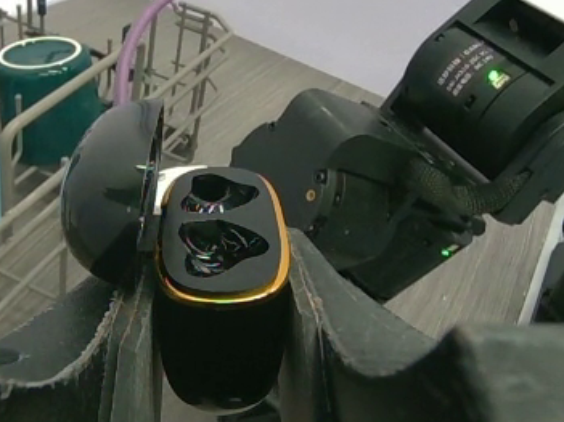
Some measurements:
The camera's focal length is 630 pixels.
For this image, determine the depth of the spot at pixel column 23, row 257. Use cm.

48.7 cm

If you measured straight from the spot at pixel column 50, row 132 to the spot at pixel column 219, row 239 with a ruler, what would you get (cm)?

43.4 cm

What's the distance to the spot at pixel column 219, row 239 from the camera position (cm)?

11.6 cm

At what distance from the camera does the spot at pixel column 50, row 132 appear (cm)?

50.5 cm

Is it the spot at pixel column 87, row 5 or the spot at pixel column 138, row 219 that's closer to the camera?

the spot at pixel column 138, row 219

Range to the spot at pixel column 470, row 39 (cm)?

28.1 cm

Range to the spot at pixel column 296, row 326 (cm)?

9.7 cm

